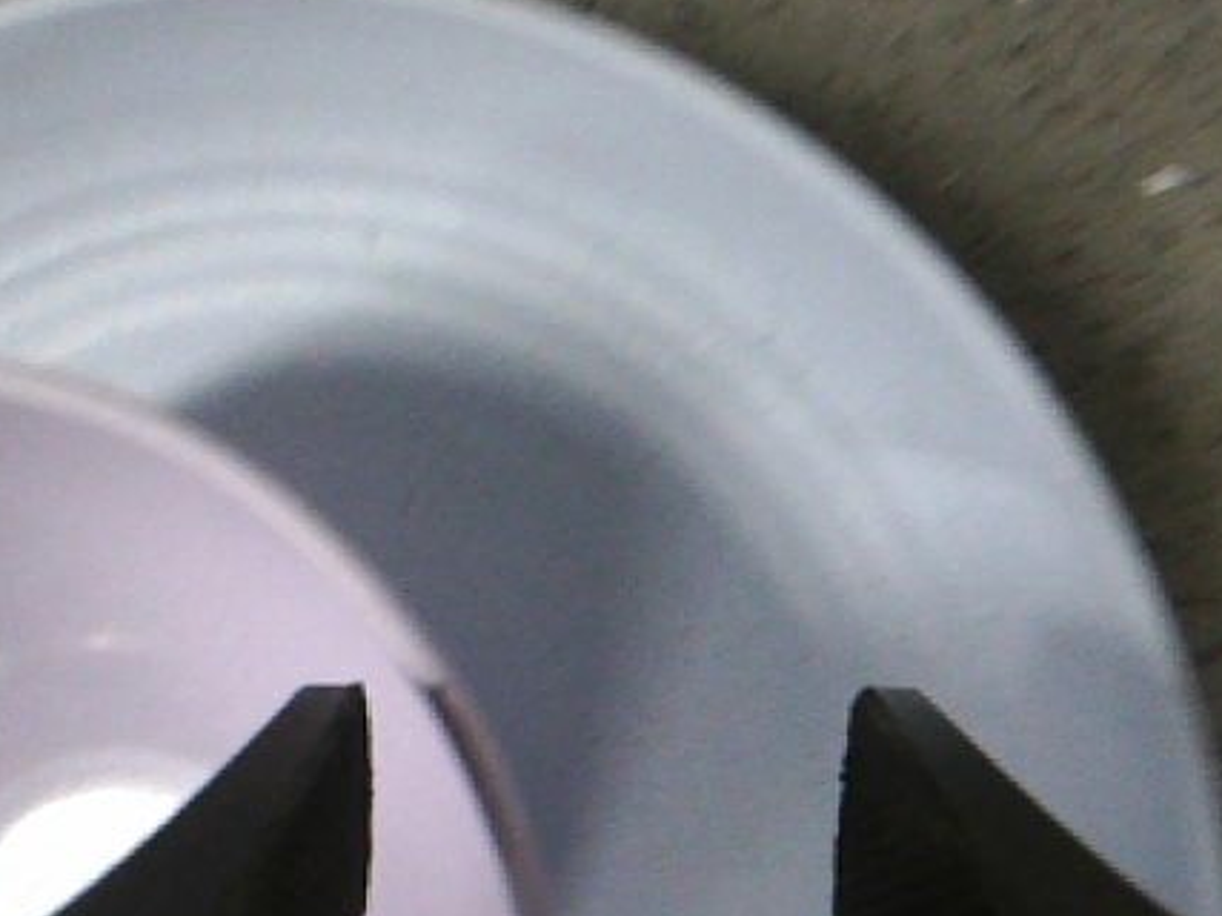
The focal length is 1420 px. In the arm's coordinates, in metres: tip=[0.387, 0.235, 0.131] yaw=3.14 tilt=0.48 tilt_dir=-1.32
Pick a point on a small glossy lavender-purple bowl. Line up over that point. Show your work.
Small glossy lavender-purple bowl: pixel (7, 605)
Going straight down, the gripper lands at: (664, 731)
Error right in the picture ~ -0.081 m
Error up in the picture ~ 0.014 m
Picture right, in the arm's axes = (cos(yaw), sin(yaw)) = (cos(3.14), sin(3.14)) = (-1.000, 0.002)
Picture up, in the arm's axes = (-sin(yaw), cos(yaw)) = (-0.002, -1.000)
Move = error right * picture right + error up * picture up = -0.081 * (-1.000, 0.002) + 0.014 * (-0.002, -1.000) = (0.081, -0.014) m
Target = tip + move = (0.387, 0.235) + (0.081, -0.014) = (0.468, 0.221) m
Distance to move = sqrt(0.081**2 + (-0.014)**2) = 0.082 m
Already lined up (within 0.02 m)? 0.082 >= 0.02, so no
